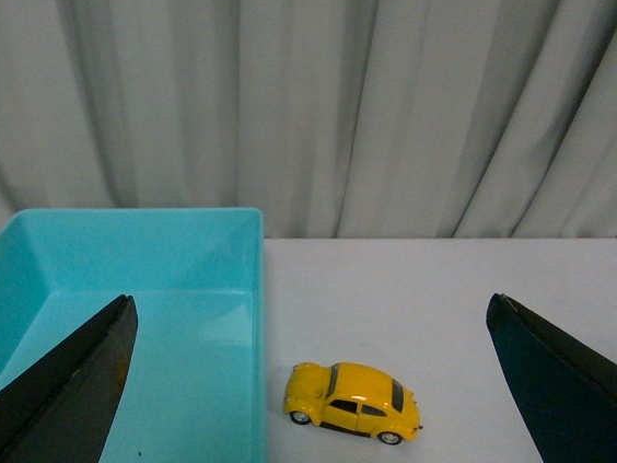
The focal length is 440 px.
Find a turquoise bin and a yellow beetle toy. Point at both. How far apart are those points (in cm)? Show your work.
Turquoise bin: at (259, 299), depth ≈ 32.4 cm
Yellow beetle toy: at (354, 401), depth ≈ 32.7 cm
Difference in the image plane ≈ 10.6 cm
Depth difference = 32.7 - 32.4 = 0.3 cm
Total distance = √(difference in the image plane² + depth difference²) = √(10.6² + 0.3²) = 10.6 cm
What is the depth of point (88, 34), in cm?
42.3
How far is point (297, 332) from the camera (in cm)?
43.6
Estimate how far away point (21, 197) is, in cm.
52.7
